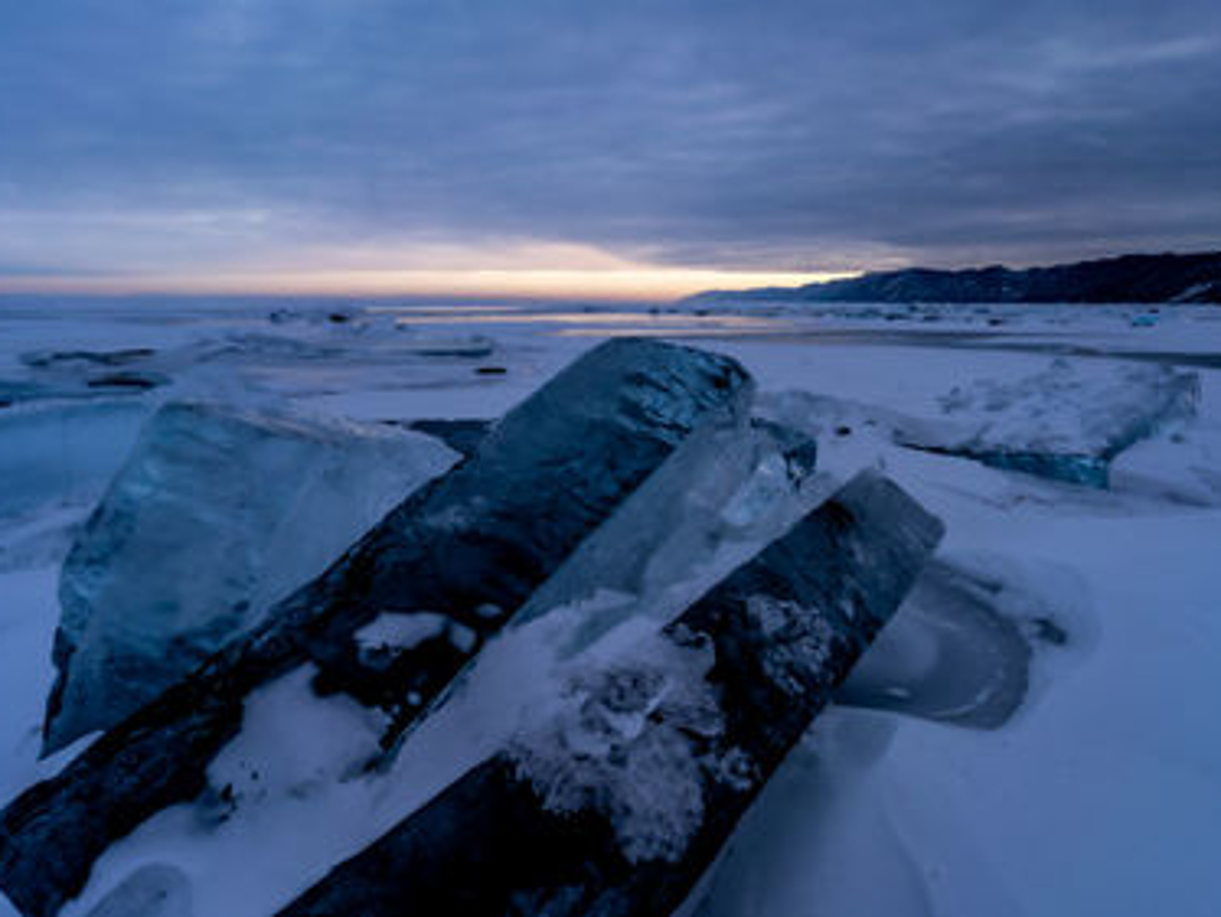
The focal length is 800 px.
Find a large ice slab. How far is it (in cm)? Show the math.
Position in the image: (1020, 416)
Opposite edges: (772, 419), (1196, 409)
Size in pixels = √((1196 − 772)² + (419 − 409)²) = 424 px
True size ≈ 194.8 cm
Distance from the camera = focal length × true size ÷ size in pixels = 800 × 194.8 ÷ 424 = 367.5 cm
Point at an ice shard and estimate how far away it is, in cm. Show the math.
Position in the image: (210, 543)
Opposite edges: (47, 716), (377, 425)
Size in pixels = √((377 − 47)² + (716 − 425)²) = 440 px
True size ≈ 71.8 cm
Distance from the camera = focal length × true size ÷ size in pixels = 800 × 71.8 ÷ 440 = 130.5 cm
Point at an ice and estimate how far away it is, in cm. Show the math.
Position in the image: (654, 735)
Opposite edges: (282, 912), (935, 520)
Size in pixels = √((935 − 282)² + (912 − 520)²) = 762 px
True size ≈ 86.6 cm
Distance from the camera = focal length × true size ÷ size in pixels = 800 × 86.6 ÷ 762 = 90.9 cm
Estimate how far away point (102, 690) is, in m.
1.231
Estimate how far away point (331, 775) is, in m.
1.023
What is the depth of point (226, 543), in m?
1.314
